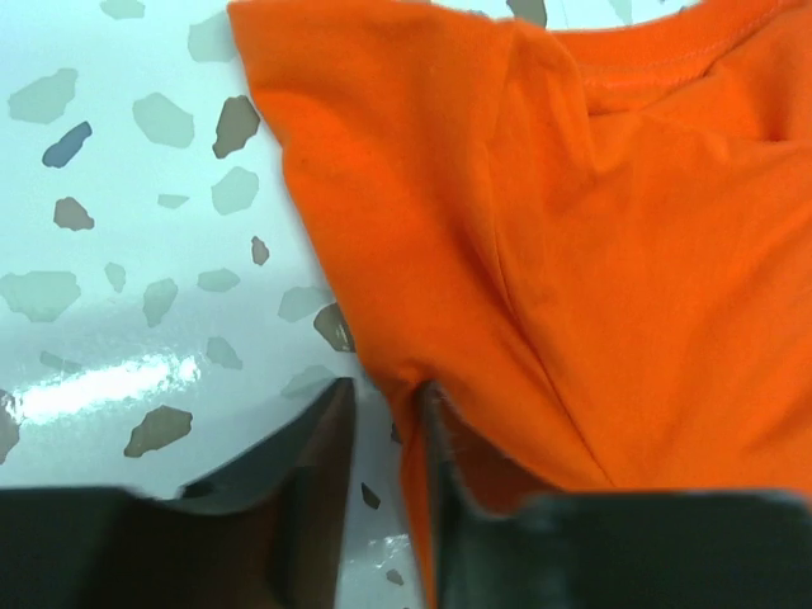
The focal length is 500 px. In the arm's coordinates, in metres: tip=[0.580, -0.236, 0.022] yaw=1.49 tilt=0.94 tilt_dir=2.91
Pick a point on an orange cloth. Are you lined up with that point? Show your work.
Orange cloth: pixel (560, 222)
Spot straight below the gripper: (385, 389)
Error right in the picture ≈ 0.056 m
Error up in the picture ≈ 0.053 m
Picture right, in the arm's axes = (cos(yaw), sin(yaw)) = (cos(1.49), sin(1.49)) = (0.081, 0.997)
Picture up, in the arm's axes = (-sin(yaw), cos(yaw)) = (-0.997, 0.081)
Move = error right × picture right + error up × picture up = 0.056 × (0.081, 0.997) + 0.053 × (-0.997, 0.081) = (-0.048, 0.060) m
New position = tip + move = (0.580, -0.236) + (-0.048, 0.060) = (0.532, -0.176) m
Length of the move = √((-0.048)² + 0.060²) = 0.077 m
Lined up (within 0.02 m)? 0.077 ≥ 0.02, so no
